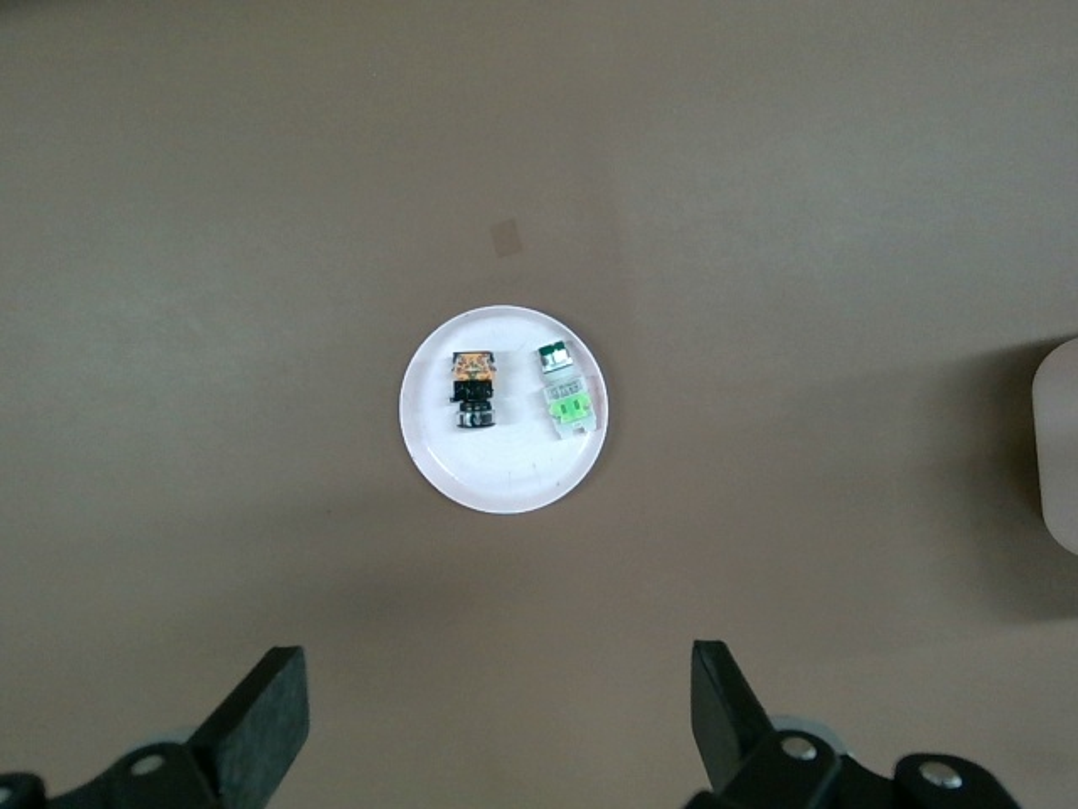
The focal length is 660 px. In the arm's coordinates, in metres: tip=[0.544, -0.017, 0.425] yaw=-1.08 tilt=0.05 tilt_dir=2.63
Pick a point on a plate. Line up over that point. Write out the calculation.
Plate: at (506, 476)
Spot straight below the gripper: (555, 425)
Gap right in the picture ≈ -0.045 m
Gap up in the picture ≈ -0.046 m
Picture right, in the arm's axes = (cos(yaw), sin(yaw)) = (cos(-1.08), sin(-1.08)) = (0.471, -0.882)
Picture up, in the arm's axes = (-sin(yaw), cos(yaw)) = (0.882, 0.471)
Move = gap right × picture right + gap up × picture up = -0.045 × (0.471, -0.882) + (-0.046) × (0.882, 0.471) = (-0.062, 0.018) m
Goal = tip + move = (0.544, -0.017) + (-0.062, 0.018) = (0.482, 0.001) m
Length of the move = √((-0.062)² + 0.018²) = 0.065 m
Lined up already (within 0.02 m)? 0.065 ≥ 0.02, so no
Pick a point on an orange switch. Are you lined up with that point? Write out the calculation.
Orange switch: at (474, 388)
Spot straight below the gripper: (555, 425)
Gap right in the picture ≈ -0.069 m
Gap up in the picture ≈ 0.036 m
Picture right, in the arm's axes = (cos(yaw), sin(yaw)) = (cos(-1.08), sin(-1.08)) = (0.471, -0.882)
Picture up, in the arm's axes = (-sin(yaw), cos(yaw)) = (0.882, 0.471)
Move = gap right × picture right + gap up × picture up = -0.069 × (0.471, -0.882) + 0.036 × (0.882, 0.471) = (-0.001, 0.078) m
Goal = tip + move = (0.544, -0.017) + (-0.001, 0.078) = (0.543, 0.061) m
Length of the move = √((-0.001)² + 0.078²) = 0.078 m
Lined up (within 0.02 m)? 0.078 ≥ 0.02, so no
